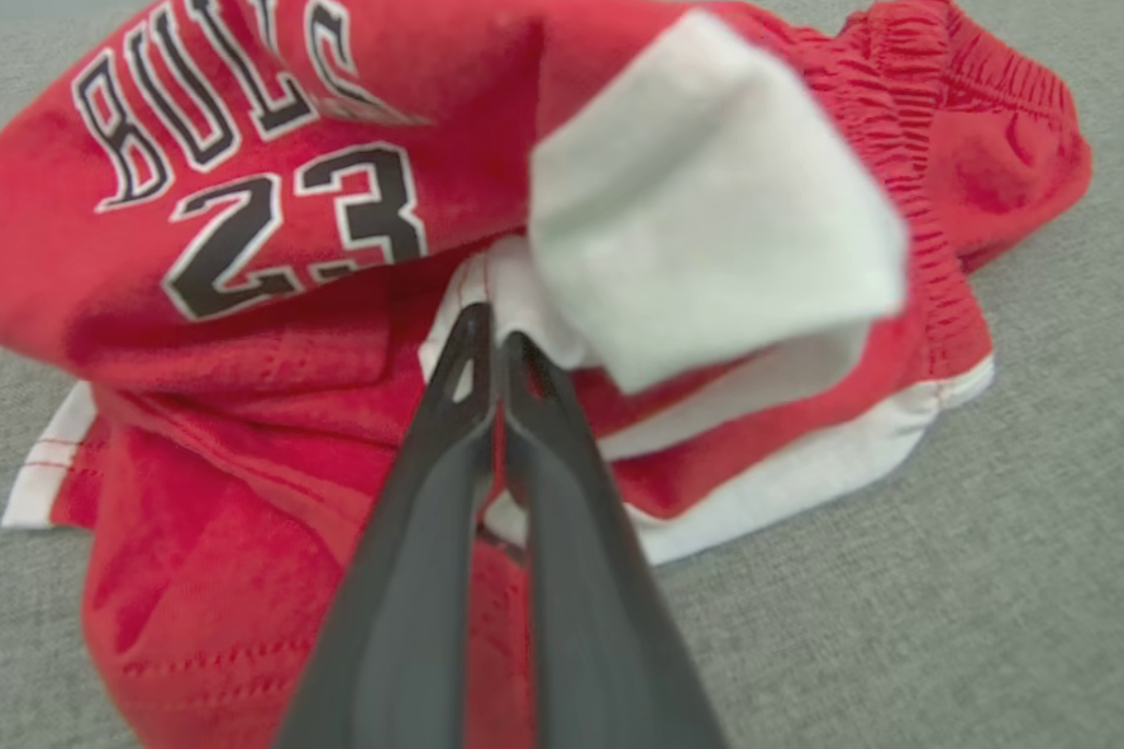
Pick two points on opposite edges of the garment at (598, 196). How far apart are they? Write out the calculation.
True size ≈ 25.4 cm
Opposite edges: (31, 453), (978, 25)
Apparent size = √((978 − 31)² + (453 − 25)²) = 1039 px
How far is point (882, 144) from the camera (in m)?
0.122
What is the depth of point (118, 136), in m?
0.095
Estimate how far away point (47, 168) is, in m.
0.100
